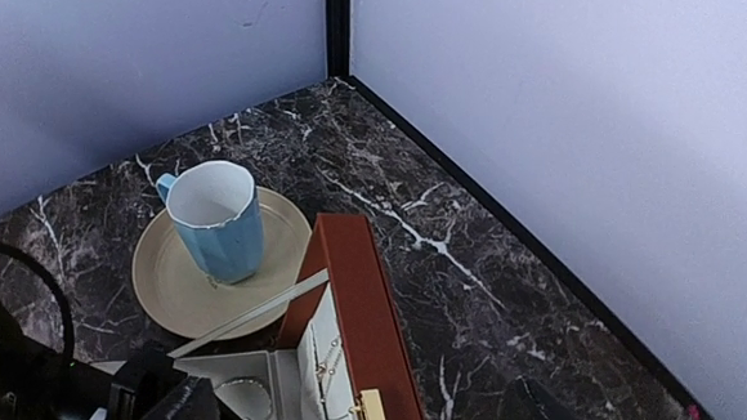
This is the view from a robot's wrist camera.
Q1. The blue mug left of gripper? True or false?
A1. true

Q2. Suppose the gripper doesn't move. Would the beige plate at (173,290) need to move left to come in line with it? True or false?
A2. false

Q3. Starting from the blue mug, which way in the image do you go to reach the beige plate at (173,290): up or down?
A3. down

Q4. Suppose the gripper extends 24 in forward. Do the fingertips end up beyond the point level with the beige plate at (173,290)? True or false?
A4. true

